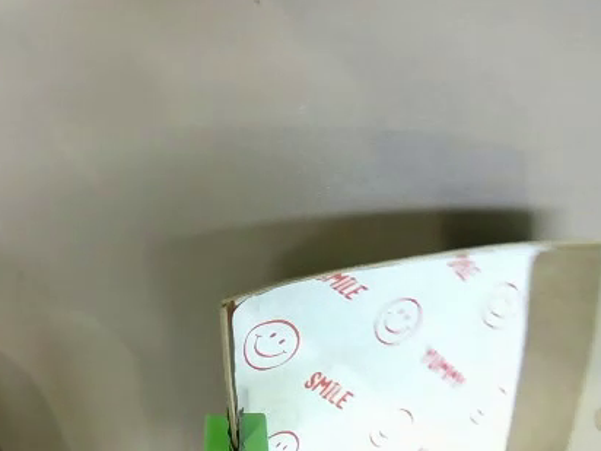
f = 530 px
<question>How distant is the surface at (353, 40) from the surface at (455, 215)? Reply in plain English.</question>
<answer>It comes to 0.070 m.</answer>
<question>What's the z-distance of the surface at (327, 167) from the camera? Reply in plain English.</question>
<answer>The depth is 0.171 m.</answer>
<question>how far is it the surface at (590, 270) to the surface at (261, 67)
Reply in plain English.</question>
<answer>My estimate is 0.127 m.</answer>
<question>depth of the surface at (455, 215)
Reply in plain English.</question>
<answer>0.184 m from the camera.</answer>
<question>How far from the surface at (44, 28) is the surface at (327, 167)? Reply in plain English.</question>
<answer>approx 0.101 m</answer>
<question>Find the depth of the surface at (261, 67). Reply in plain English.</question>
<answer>Roughly 0.161 m.</answer>
